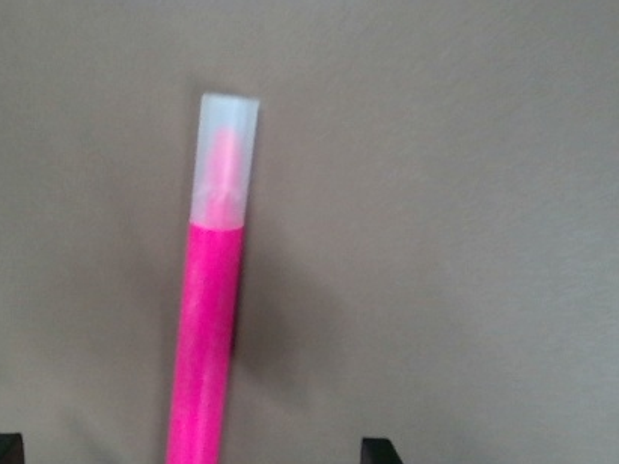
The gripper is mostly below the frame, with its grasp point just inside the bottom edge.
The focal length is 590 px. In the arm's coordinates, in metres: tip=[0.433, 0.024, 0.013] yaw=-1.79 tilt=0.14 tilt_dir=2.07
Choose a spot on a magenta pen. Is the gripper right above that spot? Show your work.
Magenta pen: pixel (228, 118)
Going straight down, the gripper lands at: (204, 430)
Offset right in the picture ~ 0.008 m
Offset up in the picture ~ 0.092 m
Picture right, in the arm's axes = (cos(yaw), sin(yaw)) = (cos(-1.79), sin(-1.79)) = (-0.217, -0.976)
Picture up, in the arm's axes = (-sin(yaw), cos(yaw)) = (0.976, -0.217)
Move = offset right * picture right + offset up * picture up = 0.008 * (-0.217, -0.976) + 0.092 * (0.976, -0.217) = (0.088, -0.028) m
New position = tip + move = (0.433, 0.024) + (0.088, -0.028) = (0.521, -0.004) m
Distance to move = sqrt(0.088**2 + (-0.028)**2) = 0.092 m
Lined up (within 0.02 m)? 0.092 >= 0.02, so no
